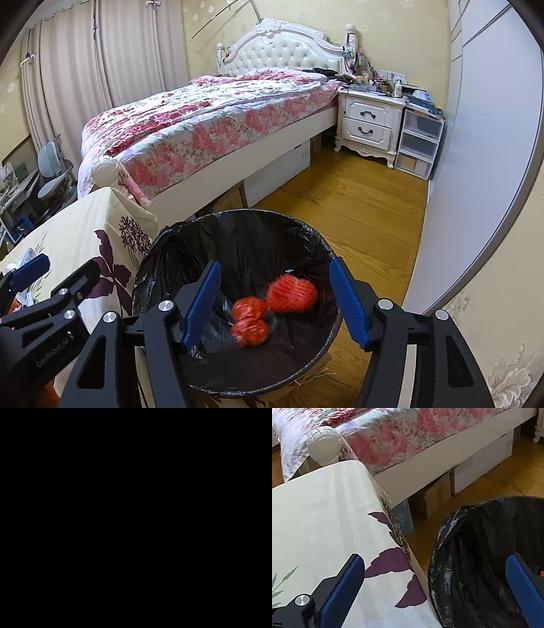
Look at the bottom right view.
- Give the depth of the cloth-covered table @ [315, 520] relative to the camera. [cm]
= 24.5
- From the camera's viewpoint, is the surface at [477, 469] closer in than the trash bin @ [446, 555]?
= No
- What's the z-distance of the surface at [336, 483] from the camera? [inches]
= 11.7
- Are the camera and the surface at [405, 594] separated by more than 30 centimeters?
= No
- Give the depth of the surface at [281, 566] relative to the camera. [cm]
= 20.0
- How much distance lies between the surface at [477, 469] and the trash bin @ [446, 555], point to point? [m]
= 1.071
